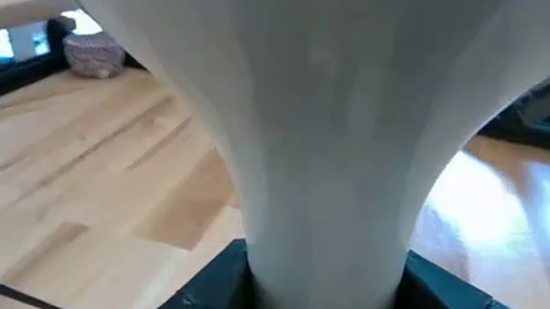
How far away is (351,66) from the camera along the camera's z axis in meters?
0.05

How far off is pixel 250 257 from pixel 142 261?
18.5 centimetres

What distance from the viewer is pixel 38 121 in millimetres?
394

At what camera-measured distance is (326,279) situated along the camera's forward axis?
0.255 ft

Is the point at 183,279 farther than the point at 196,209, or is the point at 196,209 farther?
the point at 196,209

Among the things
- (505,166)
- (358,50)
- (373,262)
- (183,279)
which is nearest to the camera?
(358,50)

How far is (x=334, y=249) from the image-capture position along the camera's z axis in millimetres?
74

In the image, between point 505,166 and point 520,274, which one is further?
point 505,166

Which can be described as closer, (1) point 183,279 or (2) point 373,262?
(2) point 373,262

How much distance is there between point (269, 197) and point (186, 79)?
24 mm

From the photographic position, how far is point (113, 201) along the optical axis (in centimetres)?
29.9

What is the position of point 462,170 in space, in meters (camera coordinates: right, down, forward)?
(0.172, 0.015, 0.392)

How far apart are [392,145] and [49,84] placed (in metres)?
0.50

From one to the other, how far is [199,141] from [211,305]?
0.33 m

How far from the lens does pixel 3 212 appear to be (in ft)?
0.91

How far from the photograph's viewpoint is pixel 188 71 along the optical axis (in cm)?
6.1

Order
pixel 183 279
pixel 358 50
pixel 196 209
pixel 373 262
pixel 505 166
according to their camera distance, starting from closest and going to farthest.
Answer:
pixel 358 50 → pixel 373 262 → pixel 183 279 → pixel 196 209 → pixel 505 166

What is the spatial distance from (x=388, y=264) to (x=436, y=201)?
0.28 metres

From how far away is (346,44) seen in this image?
5.2 centimetres

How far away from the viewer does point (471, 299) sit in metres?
0.07

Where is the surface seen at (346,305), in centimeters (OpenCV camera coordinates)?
(1.4, 3.0, 8.1)

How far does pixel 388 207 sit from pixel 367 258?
0.01 m

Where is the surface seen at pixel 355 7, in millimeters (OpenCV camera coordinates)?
(9, -17, 50)
